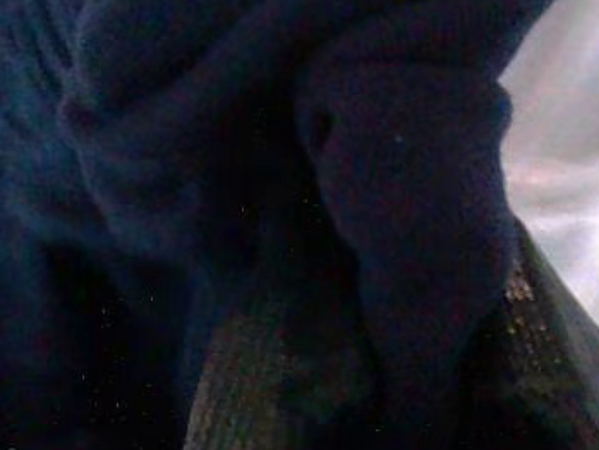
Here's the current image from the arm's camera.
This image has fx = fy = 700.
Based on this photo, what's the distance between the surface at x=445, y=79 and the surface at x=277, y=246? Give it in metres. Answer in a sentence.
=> I'd say 0.022 meters.
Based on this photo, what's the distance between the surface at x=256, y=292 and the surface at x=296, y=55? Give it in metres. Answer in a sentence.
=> I'd say 0.023 meters.
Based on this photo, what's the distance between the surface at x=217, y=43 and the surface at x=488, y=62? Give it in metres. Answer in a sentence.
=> I'd say 0.027 meters.
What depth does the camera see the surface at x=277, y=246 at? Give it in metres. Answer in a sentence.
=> The camera is 0.067 meters from the surface at x=277, y=246.
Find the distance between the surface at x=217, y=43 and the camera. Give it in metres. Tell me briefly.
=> About 0.070 meters.
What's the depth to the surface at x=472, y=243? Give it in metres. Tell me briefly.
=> Somewhere near 0.059 meters.
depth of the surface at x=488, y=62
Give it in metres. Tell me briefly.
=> Roughly 0.063 meters from the viewpoint.
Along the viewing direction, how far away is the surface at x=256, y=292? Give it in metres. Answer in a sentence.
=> The surface at x=256, y=292 sits about 0.063 meters away.
